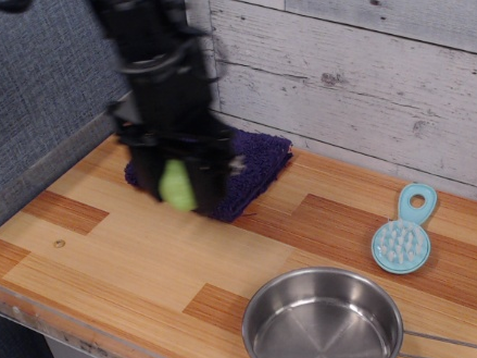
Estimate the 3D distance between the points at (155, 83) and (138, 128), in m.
0.058
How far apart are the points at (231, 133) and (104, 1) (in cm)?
10.0
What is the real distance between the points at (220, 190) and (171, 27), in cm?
11.5
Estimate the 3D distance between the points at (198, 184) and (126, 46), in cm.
9.4
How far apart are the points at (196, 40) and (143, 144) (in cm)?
7.8
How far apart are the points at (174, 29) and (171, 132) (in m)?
0.062
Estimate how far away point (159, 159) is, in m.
0.460
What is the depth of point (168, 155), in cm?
43.9
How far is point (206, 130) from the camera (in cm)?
40.9
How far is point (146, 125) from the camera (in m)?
0.419
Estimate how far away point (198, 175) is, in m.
0.422
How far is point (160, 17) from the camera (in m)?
0.373
